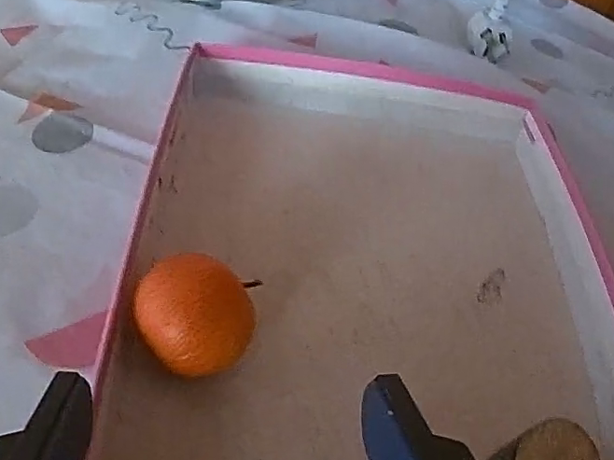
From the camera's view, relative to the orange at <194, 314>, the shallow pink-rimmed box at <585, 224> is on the right.
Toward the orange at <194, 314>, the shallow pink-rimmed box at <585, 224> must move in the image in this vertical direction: down.
